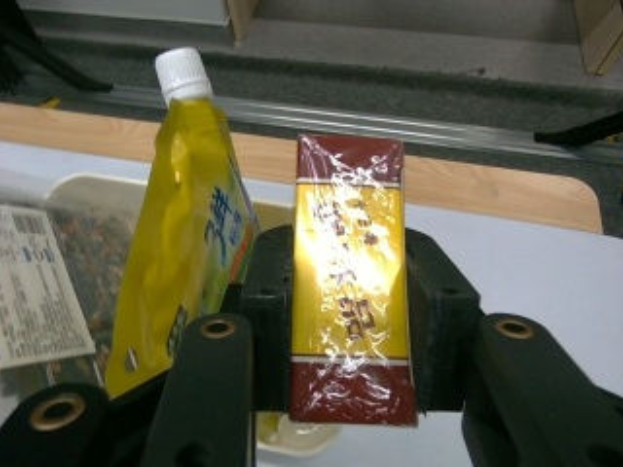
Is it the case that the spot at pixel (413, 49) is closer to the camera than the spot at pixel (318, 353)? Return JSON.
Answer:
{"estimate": false}
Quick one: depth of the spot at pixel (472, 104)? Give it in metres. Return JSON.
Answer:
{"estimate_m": 1.29}
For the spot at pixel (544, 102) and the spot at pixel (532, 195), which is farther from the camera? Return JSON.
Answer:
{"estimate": "spot at pixel (544, 102)"}
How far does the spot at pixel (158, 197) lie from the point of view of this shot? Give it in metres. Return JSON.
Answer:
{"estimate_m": 0.14}
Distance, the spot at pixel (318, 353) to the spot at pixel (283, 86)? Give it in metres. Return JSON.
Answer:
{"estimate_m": 1.38}
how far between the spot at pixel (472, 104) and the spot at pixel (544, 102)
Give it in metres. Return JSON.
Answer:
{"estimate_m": 0.21}
